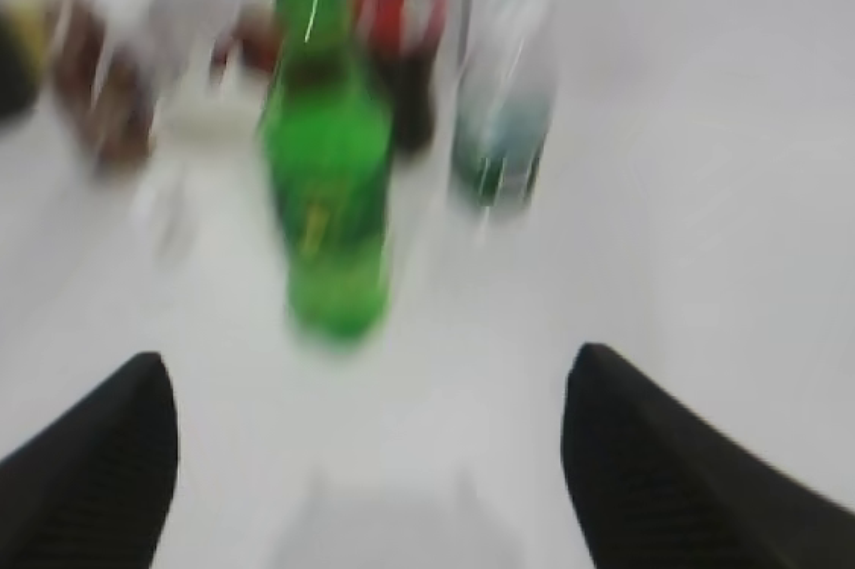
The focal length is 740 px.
Query: What lateral offset separates the sprite bottle from the gripper's fingertips? Give it in centimeters. Leave out the unit. Use signs: + is right.
Result: -1.5
Query: Distance the end effector must still advance to draw even with the sprite bottle? Give it in centimeters. Leave out the unit.
Result: 25.0
